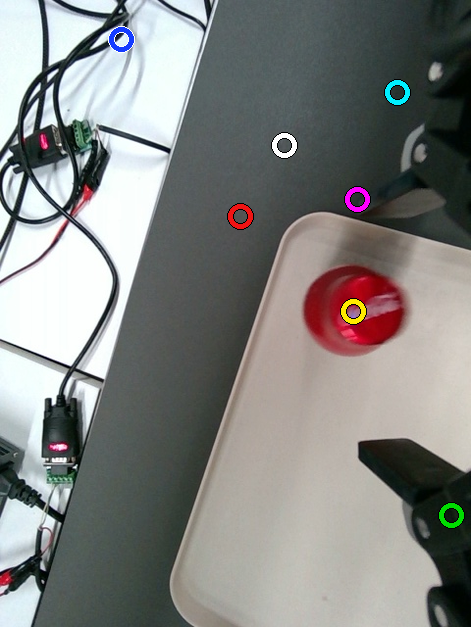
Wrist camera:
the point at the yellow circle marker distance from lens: 0.152 m
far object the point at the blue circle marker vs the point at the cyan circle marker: The point at the blue circle marker
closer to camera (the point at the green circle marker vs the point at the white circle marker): The point at the green circle marker
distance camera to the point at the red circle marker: 0.342 m
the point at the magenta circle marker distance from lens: 0.320 m
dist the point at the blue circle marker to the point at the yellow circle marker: 0.395 m
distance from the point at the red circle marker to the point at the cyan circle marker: 0.166 m
